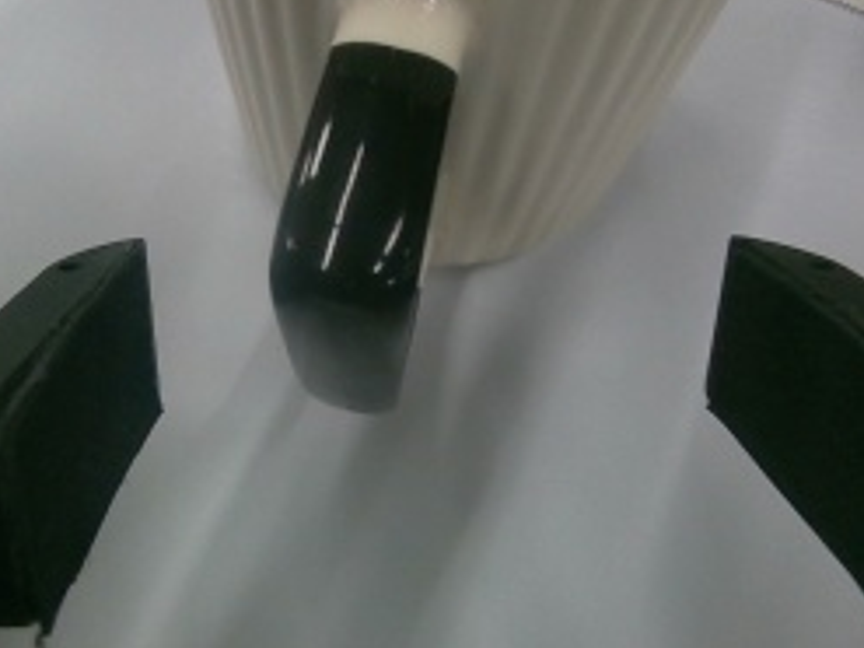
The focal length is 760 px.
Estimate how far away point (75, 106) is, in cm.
17.4
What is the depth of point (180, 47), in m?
0.181
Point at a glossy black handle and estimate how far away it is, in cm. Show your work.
Position in the image: (362, 183)
Opposite edges: (284, 210), (425, 238)
Apparent span = √((425 − 284)² + (238 − 210)²) = 144 px
Real span ≈ 1.4 cm
Depth = focal length × real span / apparent span = 760 × 1.4 / 144 = 7.4 cm
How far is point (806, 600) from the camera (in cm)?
12.9
